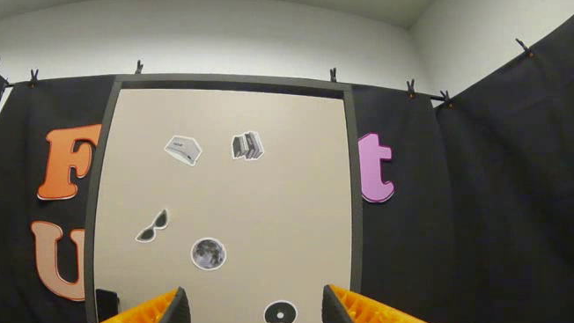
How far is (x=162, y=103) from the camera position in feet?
1.289

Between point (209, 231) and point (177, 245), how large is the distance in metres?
0.048

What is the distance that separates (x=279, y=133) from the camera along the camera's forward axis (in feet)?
1.342

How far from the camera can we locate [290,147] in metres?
0.405

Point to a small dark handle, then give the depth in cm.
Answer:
(106, 303), 28.0 cm

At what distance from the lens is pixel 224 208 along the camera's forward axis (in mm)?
358

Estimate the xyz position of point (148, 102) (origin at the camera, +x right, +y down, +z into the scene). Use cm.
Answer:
(-20.6, -10.4, 39.0)

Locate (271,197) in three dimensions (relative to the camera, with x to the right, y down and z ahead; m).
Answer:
(-0.020, 0.054, 0.374)

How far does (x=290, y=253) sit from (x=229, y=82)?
0.988 feet

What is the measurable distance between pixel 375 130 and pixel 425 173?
0.275 metres

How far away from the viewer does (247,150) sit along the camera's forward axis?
392 mm

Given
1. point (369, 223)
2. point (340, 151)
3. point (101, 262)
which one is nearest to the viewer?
point (101, 262)

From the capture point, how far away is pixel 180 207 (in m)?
0.347

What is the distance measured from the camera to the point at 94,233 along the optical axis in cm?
31.3

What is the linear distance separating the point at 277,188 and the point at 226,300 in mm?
181

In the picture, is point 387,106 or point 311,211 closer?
point 311,211

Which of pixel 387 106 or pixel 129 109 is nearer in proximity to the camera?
pixel 129 109

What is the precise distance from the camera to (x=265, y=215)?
36.5 cm

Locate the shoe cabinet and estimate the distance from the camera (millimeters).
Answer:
[224, 194], 364 millimeters
